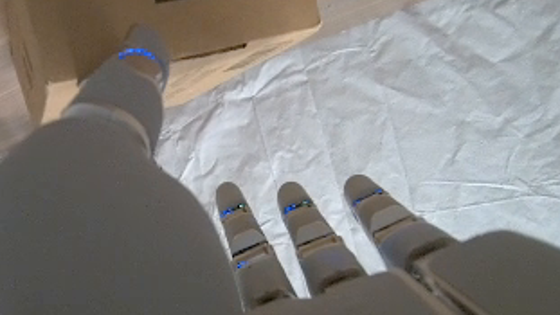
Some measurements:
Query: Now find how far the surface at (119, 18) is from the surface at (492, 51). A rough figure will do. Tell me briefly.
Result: Just about 722 millimeters.
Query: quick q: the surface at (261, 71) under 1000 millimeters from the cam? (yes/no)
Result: Yes.
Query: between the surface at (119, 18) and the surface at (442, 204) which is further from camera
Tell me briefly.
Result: The surface at (442, 204).
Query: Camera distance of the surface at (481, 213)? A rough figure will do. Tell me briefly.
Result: 795 millimeters.
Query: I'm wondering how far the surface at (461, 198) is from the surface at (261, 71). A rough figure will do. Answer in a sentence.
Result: My estimate is 420 millimeters.
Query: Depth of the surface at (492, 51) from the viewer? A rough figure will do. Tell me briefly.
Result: Estimated at 765 millimeters.
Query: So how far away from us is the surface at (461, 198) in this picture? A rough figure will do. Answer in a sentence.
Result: That's 799 millimeters.
